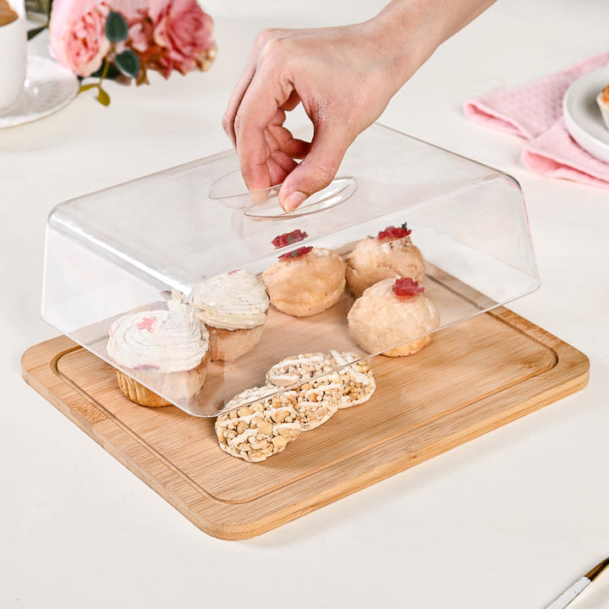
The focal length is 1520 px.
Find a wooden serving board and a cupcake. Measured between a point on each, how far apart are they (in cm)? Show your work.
Wooden serving board: pixel (331, 452), depth ≈ 88.5 cm
Cupcake: pixel (160, 354), depth ≈ 89.9 cm
Gap in the image plane ≈ 11.6 cm
Depth gap = 89.9 - 88.5 = 1.4 cm
Distance = √(gap in the image plane² + depth gap²) = √(11.6² + 1.4²) = 11.7 cm
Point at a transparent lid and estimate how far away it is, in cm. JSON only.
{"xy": [242, 236], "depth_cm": 92.2}
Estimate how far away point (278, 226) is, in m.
0.933
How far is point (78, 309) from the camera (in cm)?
96.0
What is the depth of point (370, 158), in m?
1.012
